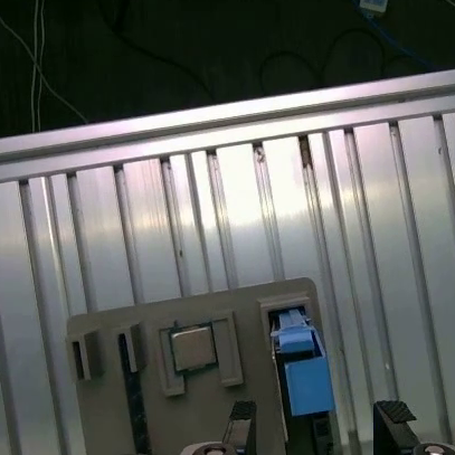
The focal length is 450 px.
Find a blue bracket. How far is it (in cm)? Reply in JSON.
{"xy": [309, 386], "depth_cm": 21.7}
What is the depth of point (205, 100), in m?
1.207
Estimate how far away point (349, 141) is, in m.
0.391
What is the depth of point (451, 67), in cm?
125.1
